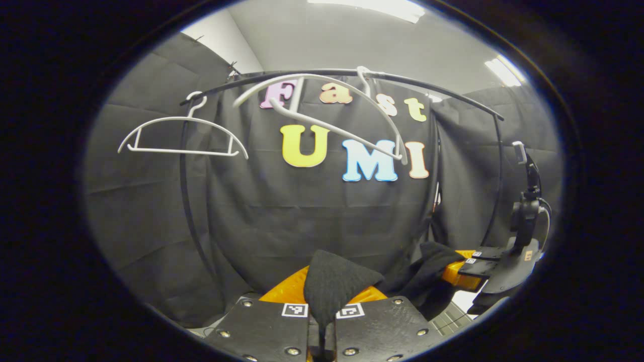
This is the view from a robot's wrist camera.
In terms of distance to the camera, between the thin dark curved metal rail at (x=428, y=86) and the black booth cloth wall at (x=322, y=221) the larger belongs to the black booth cloth wall.
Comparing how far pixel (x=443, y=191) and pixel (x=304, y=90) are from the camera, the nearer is pixel (x=443, y=191).
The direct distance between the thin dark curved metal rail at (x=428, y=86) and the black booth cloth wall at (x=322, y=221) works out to 89 centimeters.
